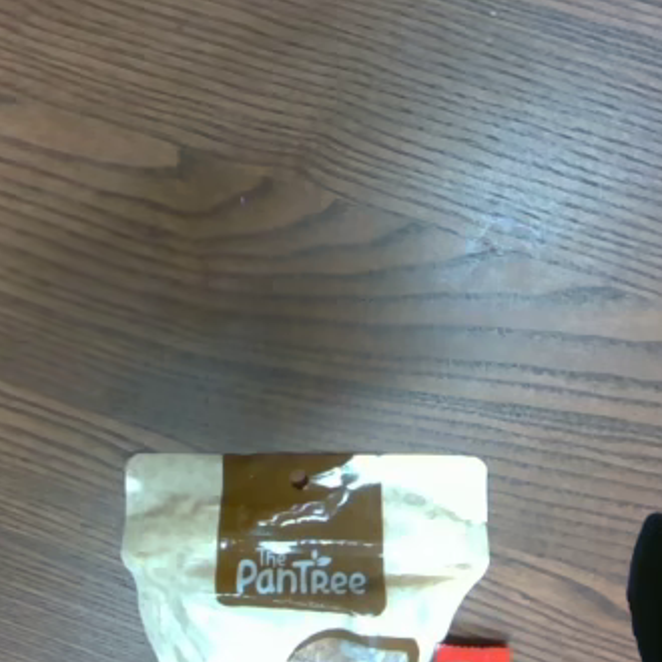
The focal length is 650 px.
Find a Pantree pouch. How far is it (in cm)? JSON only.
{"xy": [305, 556], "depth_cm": 27.2}
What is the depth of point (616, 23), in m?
0.244
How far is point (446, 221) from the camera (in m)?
0.262
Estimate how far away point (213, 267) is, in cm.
27.5
